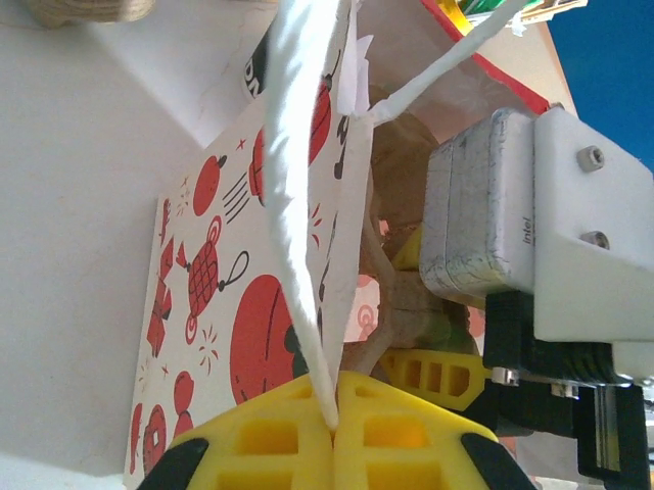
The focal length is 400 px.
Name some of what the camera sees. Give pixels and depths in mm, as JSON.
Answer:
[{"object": "bag", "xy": [215, 306], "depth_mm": 173}]

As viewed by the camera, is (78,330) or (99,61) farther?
(99,61)

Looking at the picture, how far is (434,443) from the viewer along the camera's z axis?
0.062m

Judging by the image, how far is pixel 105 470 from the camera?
263mm

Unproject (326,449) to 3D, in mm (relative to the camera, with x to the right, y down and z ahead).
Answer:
(0, 31, 61)

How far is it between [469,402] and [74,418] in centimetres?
25.2

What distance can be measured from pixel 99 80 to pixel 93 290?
16.8 cm

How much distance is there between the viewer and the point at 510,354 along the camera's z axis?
0.086m

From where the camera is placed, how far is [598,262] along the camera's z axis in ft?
0.243

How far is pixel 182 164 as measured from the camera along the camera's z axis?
0.344m

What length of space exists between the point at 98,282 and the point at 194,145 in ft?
0.467

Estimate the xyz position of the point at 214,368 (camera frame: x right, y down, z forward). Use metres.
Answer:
(-0.046, 0.050, 0.162)

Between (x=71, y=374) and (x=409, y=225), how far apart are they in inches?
9.37

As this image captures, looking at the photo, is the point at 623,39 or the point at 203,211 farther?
the point at 623,39

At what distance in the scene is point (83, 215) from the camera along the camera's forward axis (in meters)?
0.288

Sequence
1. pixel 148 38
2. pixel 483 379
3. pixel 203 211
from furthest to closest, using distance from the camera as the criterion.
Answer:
pixel 148 38 → pixel 203 211 → pixel 483 379

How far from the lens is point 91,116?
30.6 centimetres

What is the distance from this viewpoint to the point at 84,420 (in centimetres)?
26.1
